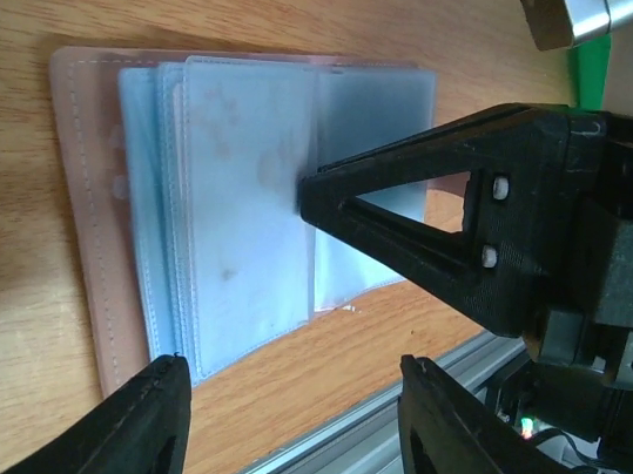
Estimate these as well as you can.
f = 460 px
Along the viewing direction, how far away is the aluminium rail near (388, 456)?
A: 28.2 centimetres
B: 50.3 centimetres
A
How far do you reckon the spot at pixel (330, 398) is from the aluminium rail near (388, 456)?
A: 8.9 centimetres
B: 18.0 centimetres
A
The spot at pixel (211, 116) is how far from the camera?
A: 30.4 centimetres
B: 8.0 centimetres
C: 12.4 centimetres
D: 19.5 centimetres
C
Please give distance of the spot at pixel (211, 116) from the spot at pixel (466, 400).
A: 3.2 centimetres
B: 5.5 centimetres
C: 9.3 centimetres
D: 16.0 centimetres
C
